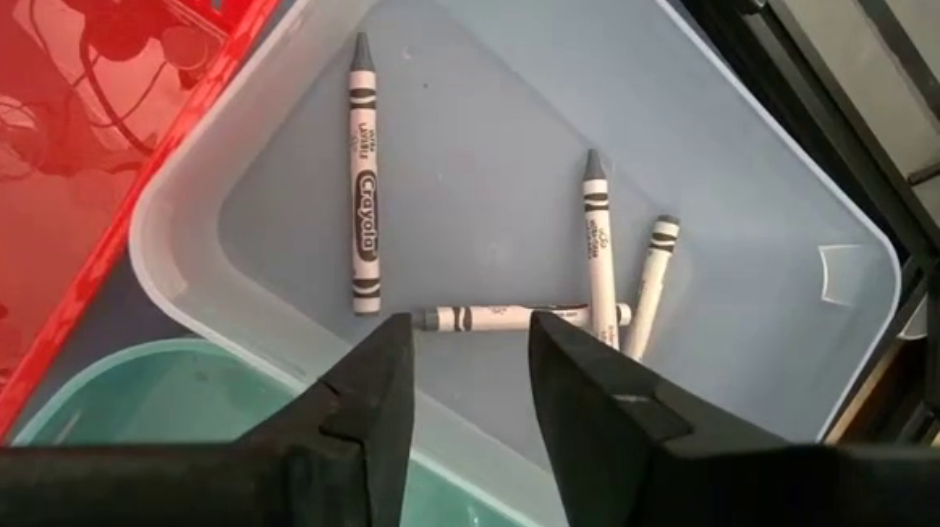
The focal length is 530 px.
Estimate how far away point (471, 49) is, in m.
0.180
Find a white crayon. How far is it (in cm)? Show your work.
Pixel: (363, 70)
Edges: (361, 33), (366, 314)
Size in pixels = √((366 − 361)² + (314 − 33)²) = 281 px
Real size ≈ 8.9 cm
Distance from the camera = focal length × real size / size in pixels = 530 × 8.9 / 281 = 16.8 cm
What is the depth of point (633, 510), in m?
0.065
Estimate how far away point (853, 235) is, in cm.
15.8
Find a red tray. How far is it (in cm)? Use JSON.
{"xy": [71, 62], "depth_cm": 14.7}
